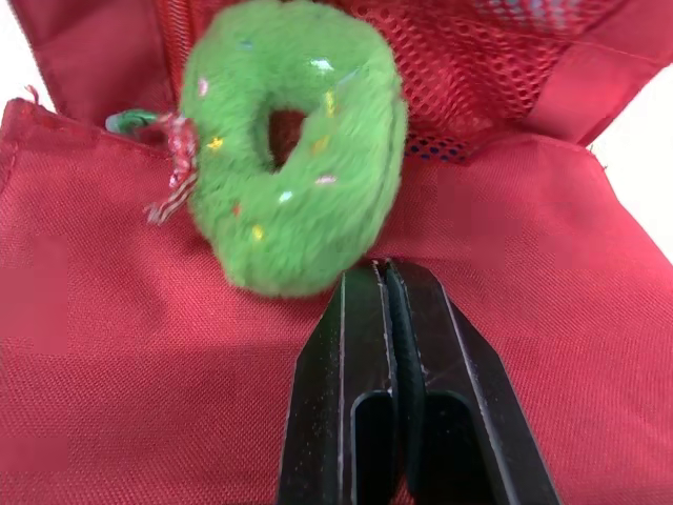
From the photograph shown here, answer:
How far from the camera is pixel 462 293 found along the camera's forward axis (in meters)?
0.10

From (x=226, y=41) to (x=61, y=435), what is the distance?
0.09m

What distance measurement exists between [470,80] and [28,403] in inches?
5.08

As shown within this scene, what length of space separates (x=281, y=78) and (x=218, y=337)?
0.190 ft

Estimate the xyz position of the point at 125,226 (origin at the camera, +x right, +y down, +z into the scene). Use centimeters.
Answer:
(-5.0, -0.5, 9.5)

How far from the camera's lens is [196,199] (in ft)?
0.29

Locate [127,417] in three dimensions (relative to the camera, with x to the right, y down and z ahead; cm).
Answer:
(-4.0, 3.1, 7.6)

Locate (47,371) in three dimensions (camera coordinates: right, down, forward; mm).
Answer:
(-56, 24, 78)

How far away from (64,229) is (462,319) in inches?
3.52

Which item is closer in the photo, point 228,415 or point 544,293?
point 228,415

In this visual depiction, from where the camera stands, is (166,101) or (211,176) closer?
(211,176)

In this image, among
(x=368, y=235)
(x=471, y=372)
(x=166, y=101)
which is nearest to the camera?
(x=471, y=372)

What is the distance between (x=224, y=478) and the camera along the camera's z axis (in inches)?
2.75

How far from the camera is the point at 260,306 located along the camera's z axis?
0.302 feet

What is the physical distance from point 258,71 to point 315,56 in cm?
1.4

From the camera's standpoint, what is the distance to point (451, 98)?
0.391 feet

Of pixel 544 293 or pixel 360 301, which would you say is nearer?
pixel 360 301

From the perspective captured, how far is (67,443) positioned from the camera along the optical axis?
2.83 inches

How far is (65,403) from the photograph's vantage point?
7.5cm

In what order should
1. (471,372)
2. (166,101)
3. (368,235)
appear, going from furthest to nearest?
(166,101) > (368,235) > (471,372)

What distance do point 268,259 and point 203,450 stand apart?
0.04 meters

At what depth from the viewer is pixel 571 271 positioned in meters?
0.10

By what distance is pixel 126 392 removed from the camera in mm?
78
